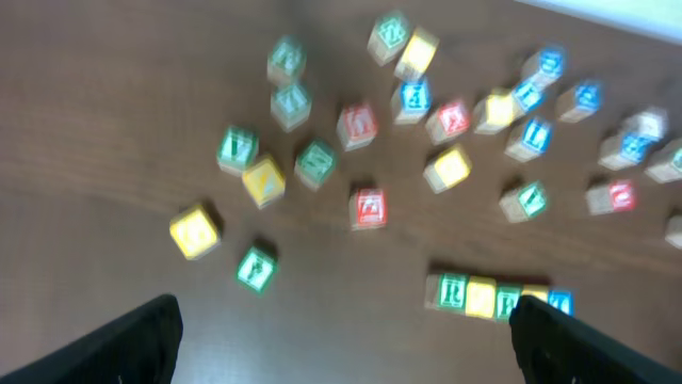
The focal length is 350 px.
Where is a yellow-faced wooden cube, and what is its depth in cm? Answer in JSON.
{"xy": [261, 177], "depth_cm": 32.1}
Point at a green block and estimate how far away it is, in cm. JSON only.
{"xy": [257, 270], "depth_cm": 30.4}
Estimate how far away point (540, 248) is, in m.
0.400
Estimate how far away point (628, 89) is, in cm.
47.7
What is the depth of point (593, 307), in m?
0.398
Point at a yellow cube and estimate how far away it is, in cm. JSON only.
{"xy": [195, 235], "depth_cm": 29.9}
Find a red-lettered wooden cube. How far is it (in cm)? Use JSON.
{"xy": [449, 121], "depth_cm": 37.3}
